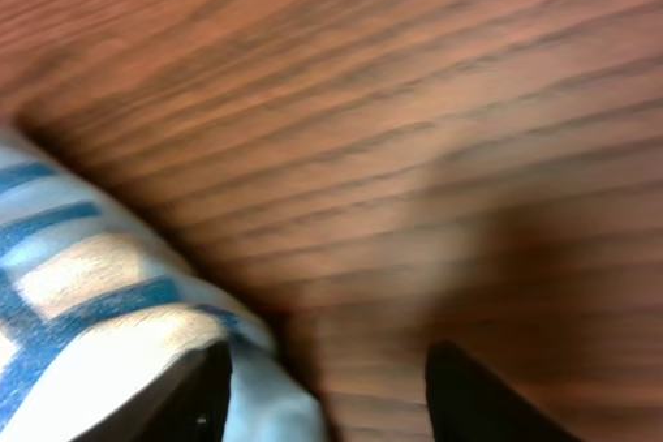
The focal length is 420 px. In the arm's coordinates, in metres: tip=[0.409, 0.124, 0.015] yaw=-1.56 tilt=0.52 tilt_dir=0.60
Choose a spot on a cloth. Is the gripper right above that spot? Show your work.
Cloth: at (63, 305)
Spot straight below the gripper: (351, 333)
Gap right in the image ≈ -0.065 m
Gap up in the image ≈ 0.010 m
Image right, in the arm's axes = (cos(yaw), sin(yaw)) = (cos(-1.56), sin(-1.56)) = (0.011, -1.000)
Image up, in the arm's axes = (-sin(yaw), cos(yaw)) = (1.000, 0.011)
Move = gap right × image right + gap up × image up = -0.065 × (0.011, -1.000) + 0.010 × (1.000, 0.011) = (0.009, 0.065) m
Target = tip + move = (0.409, 0.124) + (0.009, 0.065) = (0.418, 0.189) m
Distance to move = √(0.009² + 0.065²) = 0.066 m
Lined up (within 0.02 m)? 0.066 ≥ 0.02, so no
